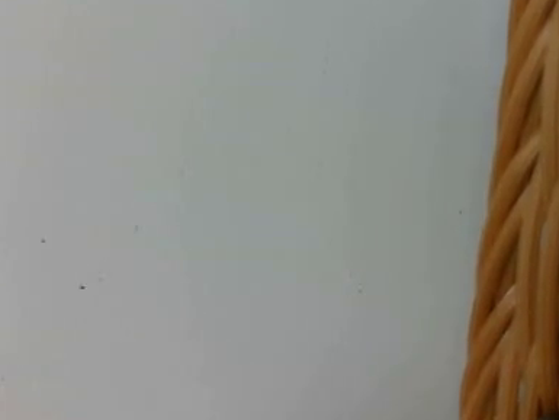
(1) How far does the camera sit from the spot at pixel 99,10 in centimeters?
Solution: 20.7
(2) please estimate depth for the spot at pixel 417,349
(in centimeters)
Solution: 25.7
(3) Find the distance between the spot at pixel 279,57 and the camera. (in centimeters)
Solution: 22.6
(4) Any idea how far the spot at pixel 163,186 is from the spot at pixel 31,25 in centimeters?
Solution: 4.8
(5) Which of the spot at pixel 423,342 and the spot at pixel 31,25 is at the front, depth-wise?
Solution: spot at pixel 31,25
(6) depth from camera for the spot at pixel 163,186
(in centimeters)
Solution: 21.9
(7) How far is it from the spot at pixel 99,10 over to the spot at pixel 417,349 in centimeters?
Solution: 12.9
